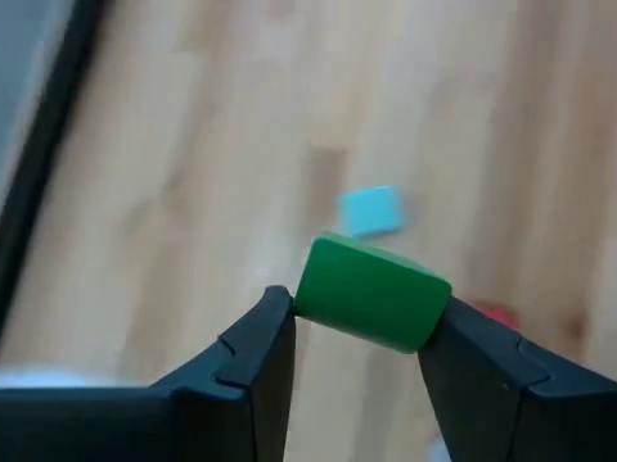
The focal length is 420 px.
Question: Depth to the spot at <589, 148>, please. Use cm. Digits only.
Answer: 27.8

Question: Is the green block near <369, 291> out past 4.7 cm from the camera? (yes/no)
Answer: Yes

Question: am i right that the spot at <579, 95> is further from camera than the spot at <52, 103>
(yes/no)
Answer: No

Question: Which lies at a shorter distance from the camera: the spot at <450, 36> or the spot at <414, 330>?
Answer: spot at <414, 330>

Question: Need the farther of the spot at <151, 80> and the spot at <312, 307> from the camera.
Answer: spot at <151, 80>

